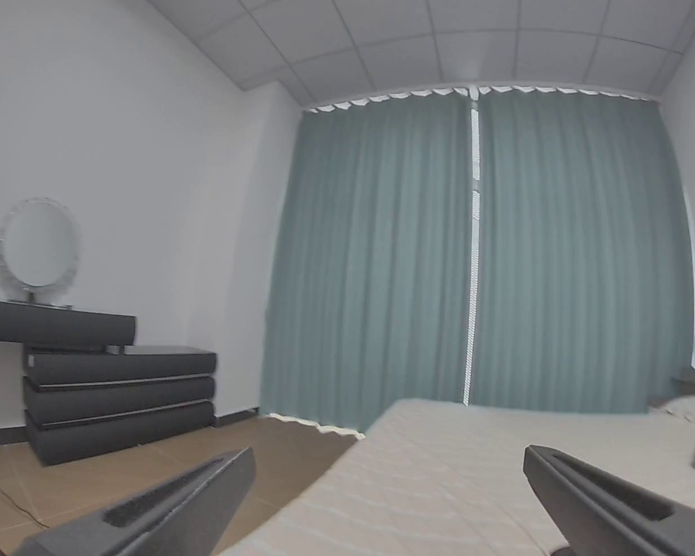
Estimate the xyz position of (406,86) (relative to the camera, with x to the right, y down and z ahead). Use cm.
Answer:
(47.2, -172.0, 234.5)

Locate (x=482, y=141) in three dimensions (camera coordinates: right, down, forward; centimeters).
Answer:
(101.7, -108.5, 203.8)

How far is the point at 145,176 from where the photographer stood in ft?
5.92

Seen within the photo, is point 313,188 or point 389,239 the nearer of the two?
point 389,239

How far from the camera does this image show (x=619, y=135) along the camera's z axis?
159.9 centimetres

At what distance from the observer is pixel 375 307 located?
6.973ft

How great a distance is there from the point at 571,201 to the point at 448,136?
1067mm

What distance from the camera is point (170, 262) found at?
2.03 metres

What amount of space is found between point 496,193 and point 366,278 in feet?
3.76

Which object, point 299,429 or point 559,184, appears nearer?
point 559,184

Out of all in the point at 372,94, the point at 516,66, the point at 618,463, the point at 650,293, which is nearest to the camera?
the point at 618,463

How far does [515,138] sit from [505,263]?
1025 millimetres

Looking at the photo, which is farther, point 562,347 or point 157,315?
point 157,315

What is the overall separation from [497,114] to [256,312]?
2.54 meters

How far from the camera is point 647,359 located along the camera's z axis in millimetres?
1292

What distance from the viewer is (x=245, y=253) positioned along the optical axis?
7.440 ft

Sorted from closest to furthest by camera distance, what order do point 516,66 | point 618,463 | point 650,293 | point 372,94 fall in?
point 618,463 < point 650,293 < point 516,66 < point 372,94

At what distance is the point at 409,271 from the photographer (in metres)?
2.08

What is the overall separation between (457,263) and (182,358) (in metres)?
1.96

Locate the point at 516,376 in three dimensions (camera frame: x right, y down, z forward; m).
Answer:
(1.097, 0.629, 1.640)

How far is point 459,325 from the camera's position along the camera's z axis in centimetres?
186.1

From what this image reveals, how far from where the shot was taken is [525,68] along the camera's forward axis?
71.24 inches

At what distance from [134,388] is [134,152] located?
149.0cm
